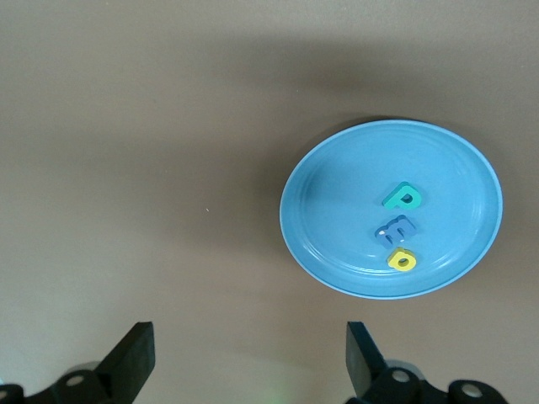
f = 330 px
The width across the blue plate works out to 19.5 cm.
